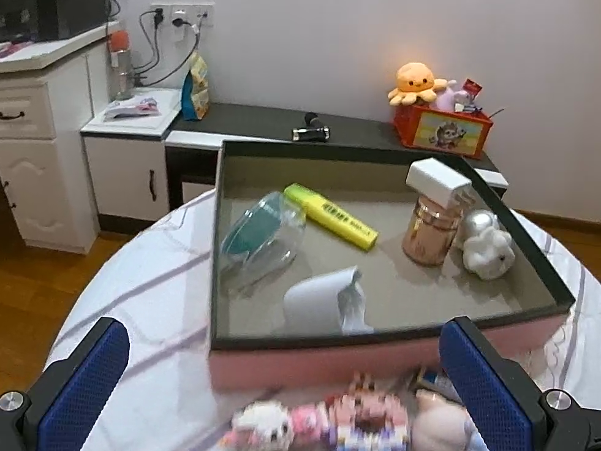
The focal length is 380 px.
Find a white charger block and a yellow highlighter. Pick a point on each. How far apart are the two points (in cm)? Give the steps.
White charger block: pixel (430, 177), depth ≈ 31.3 cm
Yellow highlighter: pixel (321, 210), depth ≈ 35.3 cm
Difference in the image plane ≈ 9.8 cm
Depth difference = 35.3 − 31.3 = 4.0 cm
Distance = √(difference in the image plane² + depth difference²) = √(9.8² + 4.0²) = 10.6 cm
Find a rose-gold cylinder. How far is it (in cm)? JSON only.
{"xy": [430, 232], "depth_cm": 31.1}
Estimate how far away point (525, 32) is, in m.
1.14
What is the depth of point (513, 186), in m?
1.56
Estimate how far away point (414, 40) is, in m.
1.23
